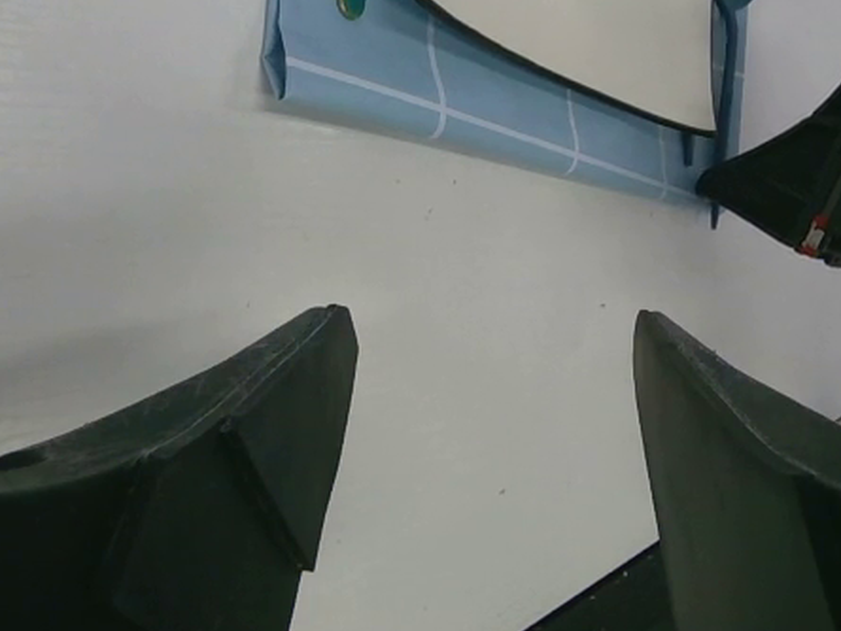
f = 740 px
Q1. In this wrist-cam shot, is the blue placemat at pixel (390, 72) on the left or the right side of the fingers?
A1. left

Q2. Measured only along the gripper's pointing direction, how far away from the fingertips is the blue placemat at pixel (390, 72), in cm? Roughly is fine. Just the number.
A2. 12

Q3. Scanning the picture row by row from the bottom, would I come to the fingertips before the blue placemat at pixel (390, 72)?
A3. yes

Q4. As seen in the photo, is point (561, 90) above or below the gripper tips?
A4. above

